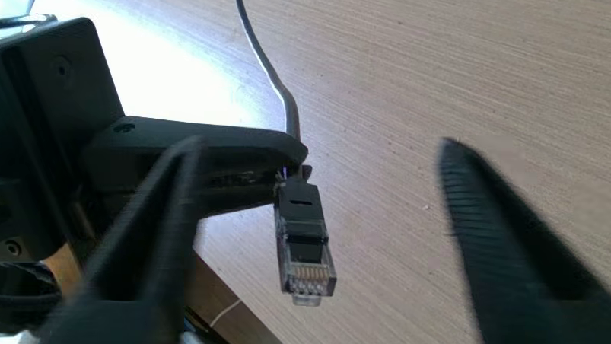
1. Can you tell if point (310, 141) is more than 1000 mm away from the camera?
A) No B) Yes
A) No
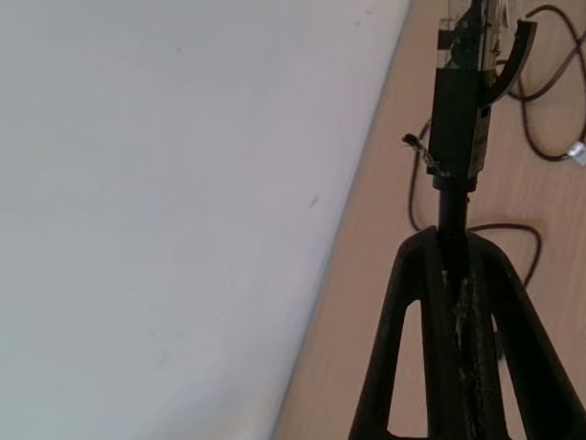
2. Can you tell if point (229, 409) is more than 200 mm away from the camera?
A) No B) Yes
B) Yes
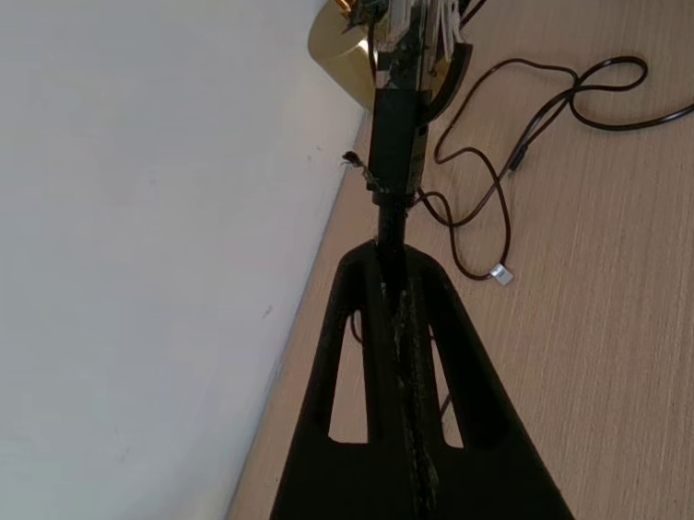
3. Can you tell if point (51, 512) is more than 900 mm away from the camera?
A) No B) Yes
A) No
